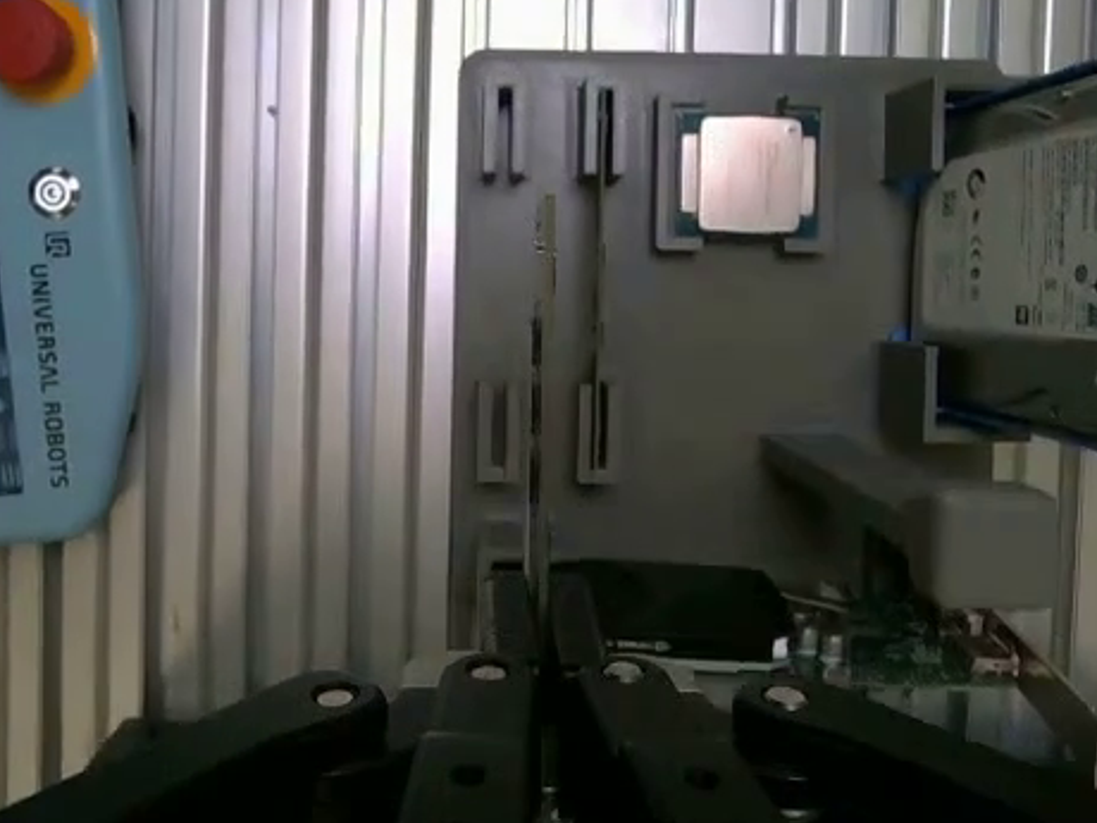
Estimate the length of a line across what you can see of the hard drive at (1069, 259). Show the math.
True span ≈ 10.4 cm
Edge pixels: (1069, 70), (1069, 435)
Span in pixels = 435 - 70 = 365 px
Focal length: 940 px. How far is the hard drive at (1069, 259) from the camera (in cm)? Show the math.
Depth = focal length * true span / span in pixels = 940 * 10.4 / 365 = 26.8 cm
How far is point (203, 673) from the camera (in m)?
0.37
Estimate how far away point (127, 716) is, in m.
0.36
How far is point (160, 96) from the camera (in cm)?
36.4
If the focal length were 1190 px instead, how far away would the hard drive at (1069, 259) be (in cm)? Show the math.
Depth = focal length * true span / span in pixels = 1190 * 10.4 / 365 = 33.9 cm
